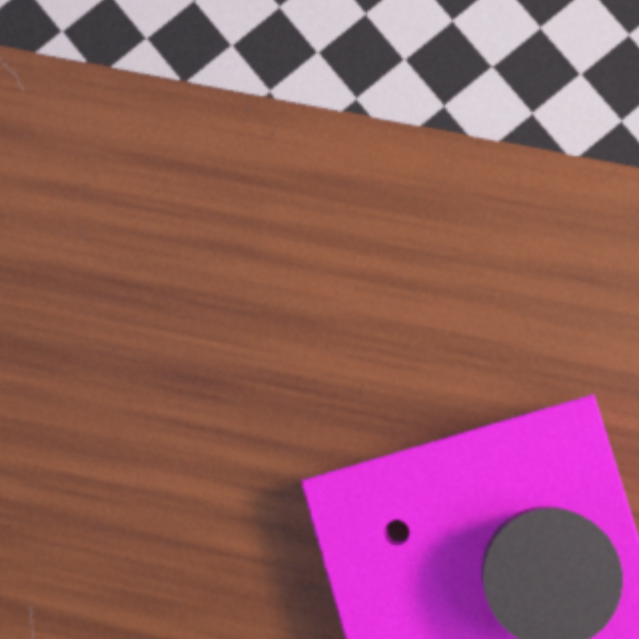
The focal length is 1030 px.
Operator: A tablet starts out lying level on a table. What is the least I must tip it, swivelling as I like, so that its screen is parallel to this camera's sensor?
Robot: 10°
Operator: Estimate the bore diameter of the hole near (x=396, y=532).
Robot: 7 mm
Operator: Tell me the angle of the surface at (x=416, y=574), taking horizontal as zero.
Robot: 0°
